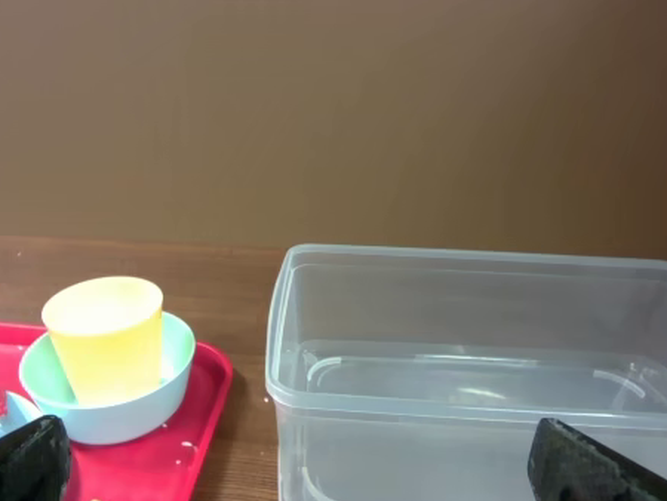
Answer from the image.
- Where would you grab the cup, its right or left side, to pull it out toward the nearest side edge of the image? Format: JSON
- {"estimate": "left"}
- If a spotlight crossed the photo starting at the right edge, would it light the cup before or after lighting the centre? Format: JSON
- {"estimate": "after"}
